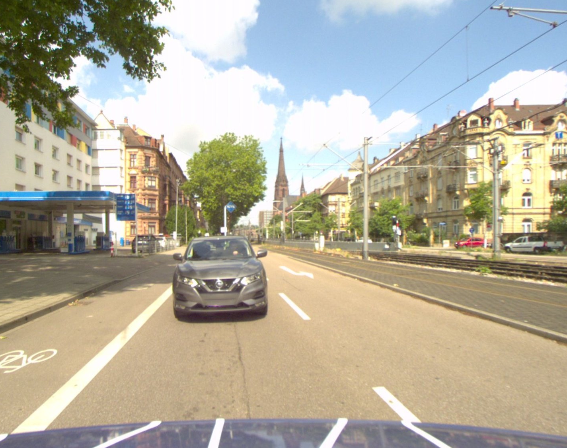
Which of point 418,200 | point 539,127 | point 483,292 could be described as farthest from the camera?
point 418,200

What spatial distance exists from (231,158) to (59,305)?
5378cm

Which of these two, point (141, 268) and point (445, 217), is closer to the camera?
point (141, 268)

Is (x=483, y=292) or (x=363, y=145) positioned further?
(x=363, y=145)

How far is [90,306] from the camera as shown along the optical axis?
8.56 m

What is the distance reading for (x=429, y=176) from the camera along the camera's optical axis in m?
68.5

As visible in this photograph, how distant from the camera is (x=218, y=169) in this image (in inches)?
2592

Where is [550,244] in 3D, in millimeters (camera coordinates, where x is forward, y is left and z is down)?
(33168, -20581, 1749)

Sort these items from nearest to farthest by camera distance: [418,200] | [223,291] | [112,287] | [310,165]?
1. [223,291]
2. [112,287]
3. [310,165]
4. [418,200]

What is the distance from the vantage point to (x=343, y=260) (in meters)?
23.3

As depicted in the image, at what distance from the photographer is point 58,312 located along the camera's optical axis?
764cm

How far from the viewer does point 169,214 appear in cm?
5539

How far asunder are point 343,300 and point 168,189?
58113 millimetres

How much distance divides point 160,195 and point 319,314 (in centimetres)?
5210

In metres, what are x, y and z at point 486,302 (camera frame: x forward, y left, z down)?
(8.69, -4.23, 1.72)

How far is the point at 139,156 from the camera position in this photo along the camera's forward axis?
53.8 metres

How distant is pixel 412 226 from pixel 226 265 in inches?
2707

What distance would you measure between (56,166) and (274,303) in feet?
135

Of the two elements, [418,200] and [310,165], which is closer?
[310,165]

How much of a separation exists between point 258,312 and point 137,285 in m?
7.33

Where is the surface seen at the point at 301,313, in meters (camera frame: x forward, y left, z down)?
(7.72, -0.28, 1.89)

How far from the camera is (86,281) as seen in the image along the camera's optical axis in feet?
40.9

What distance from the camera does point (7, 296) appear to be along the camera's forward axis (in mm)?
8766
